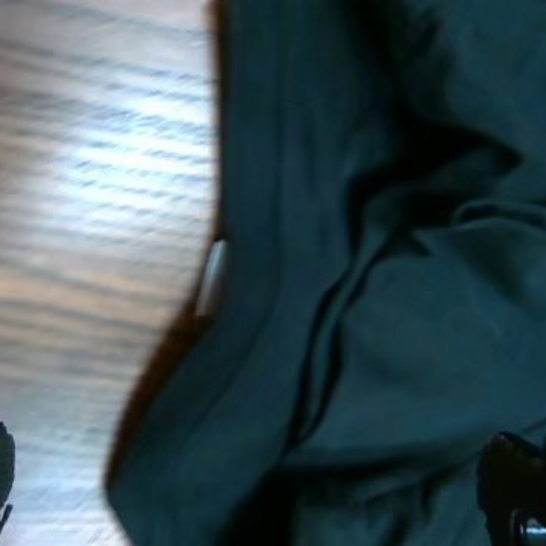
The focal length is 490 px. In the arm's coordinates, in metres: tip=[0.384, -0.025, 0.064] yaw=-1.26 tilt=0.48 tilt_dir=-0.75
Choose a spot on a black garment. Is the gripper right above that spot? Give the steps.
Black garment: pixel (417, 211)
Going straight down, the gripper lands at: (152, 329)
Error right in the picture: about 0.096 m
Error up in the picture: about 0.036 m
Picture right, in the arm's axes = (cos(yaw), sin(yaw)) = (cos(-1.26), sin(-1.26)) = (0.306, -0.952)
Picture up, in the arm's axes = (-sin(yaw), cos(yaw)) = (0.952, 0.306)
Move = error right * picture right + error up * picture up = 0.096 * (0.306, -0.952) + 0.036 * (0.952, 0.306) = (0.064, -0.080) m
Goal = tip + move = (0.384, -0.025) + (0.064, -0.080) = (0.448, -0.105) m
Length of the move = sqrt(0.064^2 + (-0.080)^2) = 0.102 m
Lined up (within 0.02 m)? 0.102 >= 0.02, so no
